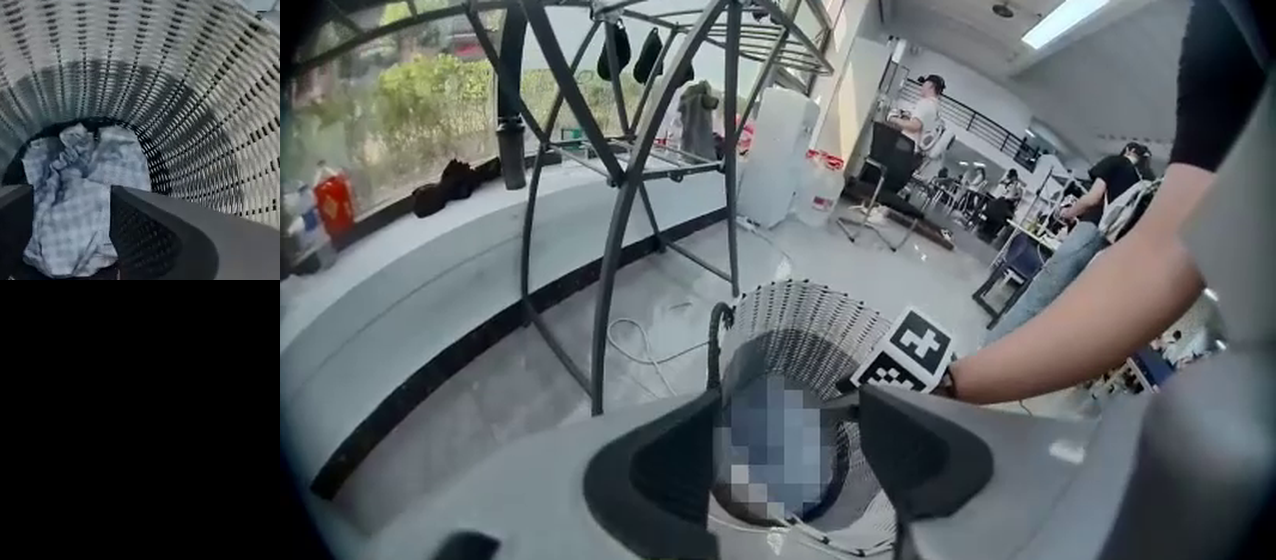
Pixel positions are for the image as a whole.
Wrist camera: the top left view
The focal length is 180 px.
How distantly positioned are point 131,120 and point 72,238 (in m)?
0.25

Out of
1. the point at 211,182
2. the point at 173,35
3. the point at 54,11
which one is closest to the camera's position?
the point at 54,11

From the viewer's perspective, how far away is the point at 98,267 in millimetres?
312

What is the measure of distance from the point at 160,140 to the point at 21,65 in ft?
0.93

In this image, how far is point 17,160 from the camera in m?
0.32

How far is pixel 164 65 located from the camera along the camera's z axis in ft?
0.85

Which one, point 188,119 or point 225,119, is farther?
point 188,119

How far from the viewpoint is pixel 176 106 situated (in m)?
0.31

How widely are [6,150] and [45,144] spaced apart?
91 mm

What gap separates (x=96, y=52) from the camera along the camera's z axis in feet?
0.77

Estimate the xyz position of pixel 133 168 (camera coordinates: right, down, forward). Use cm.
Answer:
(-1.1, 5.2, 34.8)

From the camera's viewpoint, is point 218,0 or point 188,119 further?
point 188,119

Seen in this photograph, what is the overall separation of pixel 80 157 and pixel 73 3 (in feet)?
0.98

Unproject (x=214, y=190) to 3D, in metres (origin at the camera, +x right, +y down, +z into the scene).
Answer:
(0.107, 0.072, 0.270)

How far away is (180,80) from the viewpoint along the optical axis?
0.27 metres

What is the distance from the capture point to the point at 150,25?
20.8cm

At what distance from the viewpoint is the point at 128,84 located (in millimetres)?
299
